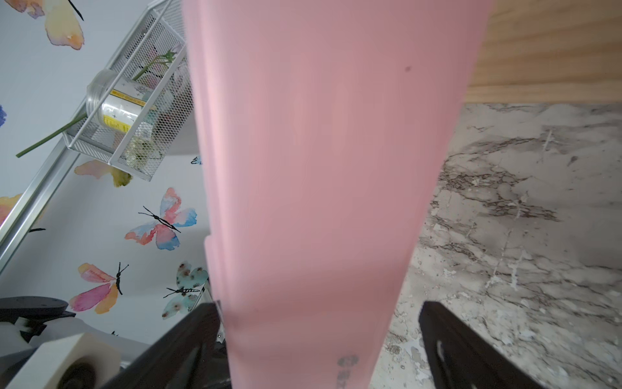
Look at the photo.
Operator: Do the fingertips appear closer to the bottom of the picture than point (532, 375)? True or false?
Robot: False.
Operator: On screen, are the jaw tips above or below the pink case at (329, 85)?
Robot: Below.
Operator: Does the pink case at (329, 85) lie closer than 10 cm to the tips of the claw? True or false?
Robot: True.
